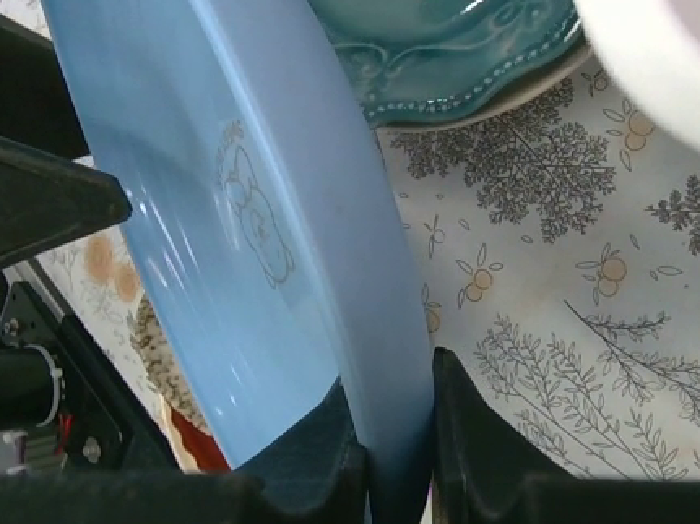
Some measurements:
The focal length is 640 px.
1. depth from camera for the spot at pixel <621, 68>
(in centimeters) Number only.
9.1
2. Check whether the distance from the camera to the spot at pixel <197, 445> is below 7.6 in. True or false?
false
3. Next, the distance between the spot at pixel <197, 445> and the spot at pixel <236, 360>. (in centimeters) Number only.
17.2
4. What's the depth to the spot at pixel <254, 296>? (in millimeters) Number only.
210
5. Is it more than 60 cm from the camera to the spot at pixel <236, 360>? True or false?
false
